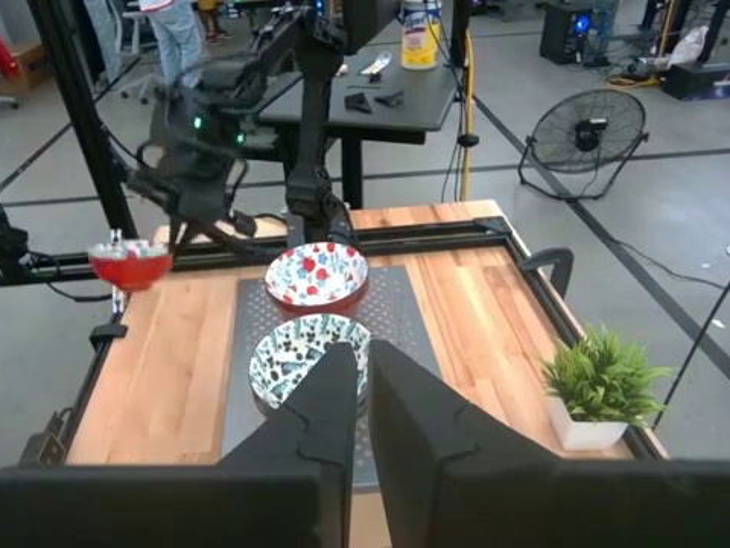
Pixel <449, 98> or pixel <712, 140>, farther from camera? Pixel <712, 140>
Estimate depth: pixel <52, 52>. Approximately 26.5 inches
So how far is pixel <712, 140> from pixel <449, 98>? Approximately 120.1 inches
